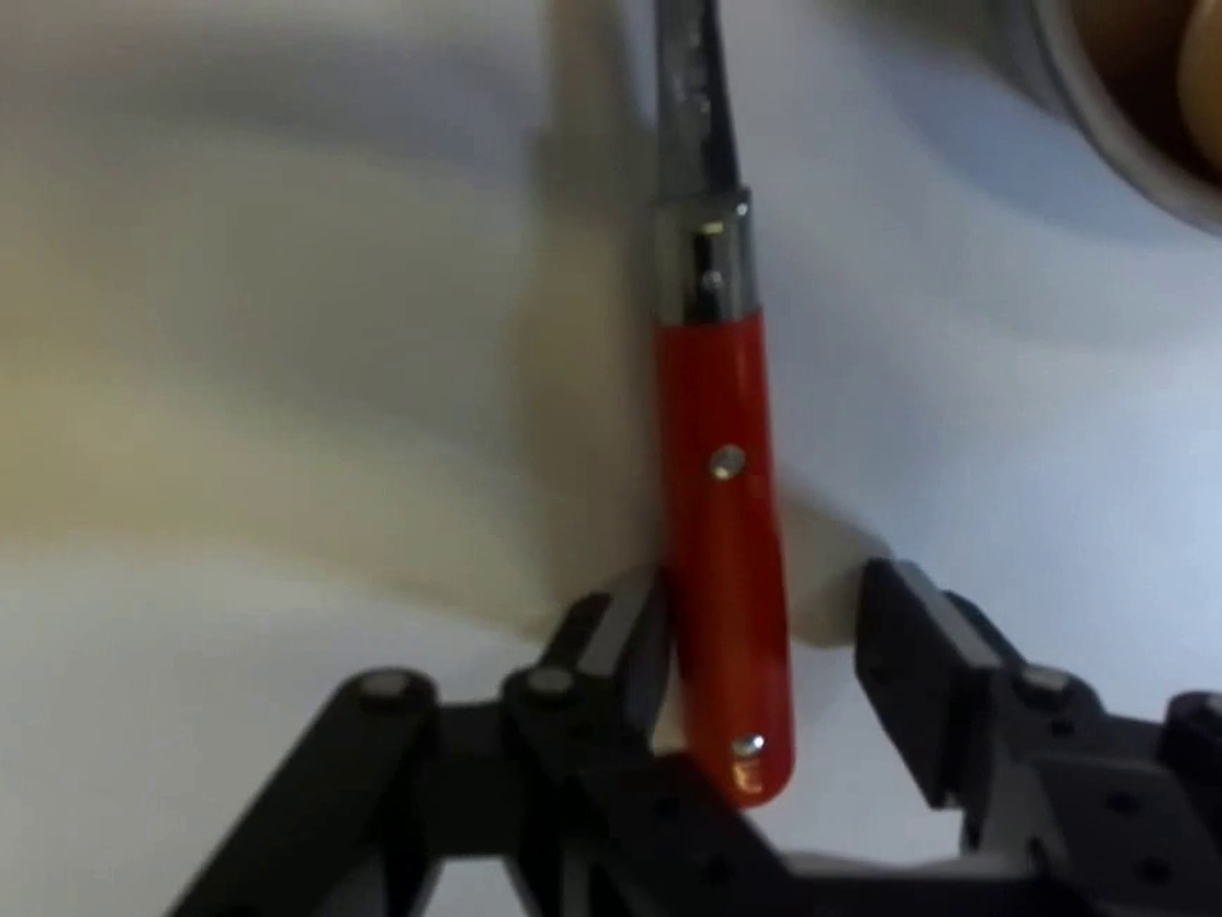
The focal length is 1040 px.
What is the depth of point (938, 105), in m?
0.141
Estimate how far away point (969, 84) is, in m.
0.140
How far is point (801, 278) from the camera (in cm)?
15.0
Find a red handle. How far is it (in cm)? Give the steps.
Position in the image: (726, 522)
Endpoints: (667, 566), (781, 556)
Apparent size = sqrt((781 - 667)**2 + (566 - 556)**2) = 114 px
Real size ~ 1.6 cm
Distance from the camera = focal length * real size / apparent size = 1040 * 1.6 / 114 = 14.6 cm
